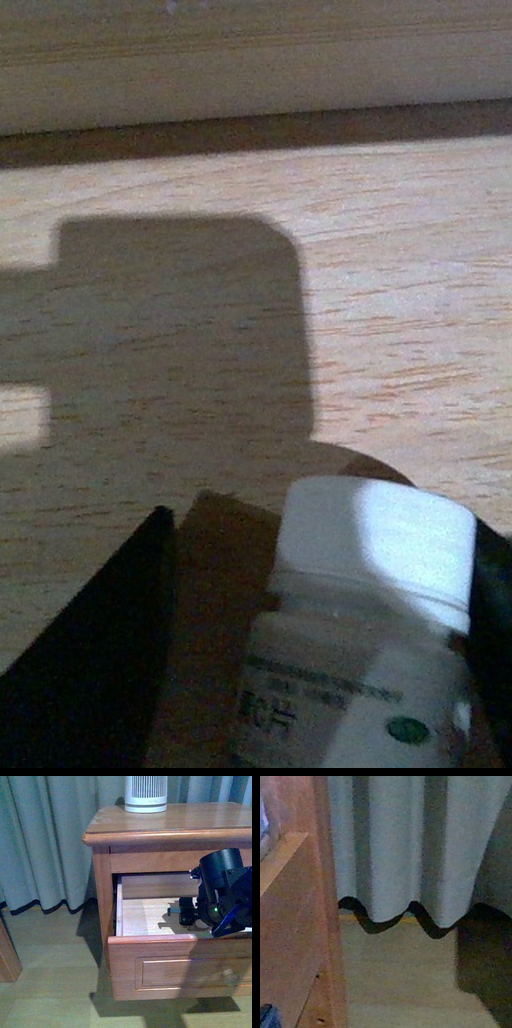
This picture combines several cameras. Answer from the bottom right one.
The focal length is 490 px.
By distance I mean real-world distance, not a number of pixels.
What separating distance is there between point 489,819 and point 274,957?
0.608m

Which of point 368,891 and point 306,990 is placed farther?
point 368,891

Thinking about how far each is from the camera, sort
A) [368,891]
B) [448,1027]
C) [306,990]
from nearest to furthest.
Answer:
1. [306,990]
2. [448,1027]
3. [368,891]

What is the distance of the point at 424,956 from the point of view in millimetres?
975

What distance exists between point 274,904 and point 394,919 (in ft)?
2.312

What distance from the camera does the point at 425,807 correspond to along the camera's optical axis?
920mm

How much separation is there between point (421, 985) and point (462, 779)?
37.2cm

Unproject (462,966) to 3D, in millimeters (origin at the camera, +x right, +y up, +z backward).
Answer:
(149, -124, -943)

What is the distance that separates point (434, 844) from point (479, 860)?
0.311 feet

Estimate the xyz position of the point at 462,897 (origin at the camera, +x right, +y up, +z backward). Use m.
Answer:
(0.154, 0.010, -0.977)

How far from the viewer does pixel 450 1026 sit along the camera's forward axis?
31.08 inches

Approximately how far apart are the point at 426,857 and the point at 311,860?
496mm

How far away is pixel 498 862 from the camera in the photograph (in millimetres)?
962

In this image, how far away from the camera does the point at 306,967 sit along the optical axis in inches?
19.31

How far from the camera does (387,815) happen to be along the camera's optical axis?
2.926 ft

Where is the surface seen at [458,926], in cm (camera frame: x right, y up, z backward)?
(16.2, -5.5, -107.9)

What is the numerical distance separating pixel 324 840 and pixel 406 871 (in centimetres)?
46.1

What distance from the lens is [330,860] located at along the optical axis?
0.557 m

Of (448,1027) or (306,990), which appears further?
(448,1027)

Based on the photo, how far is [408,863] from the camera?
38.27 inches

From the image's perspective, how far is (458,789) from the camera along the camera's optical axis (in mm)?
849

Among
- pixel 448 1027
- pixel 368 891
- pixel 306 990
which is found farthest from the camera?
pixel 368 891
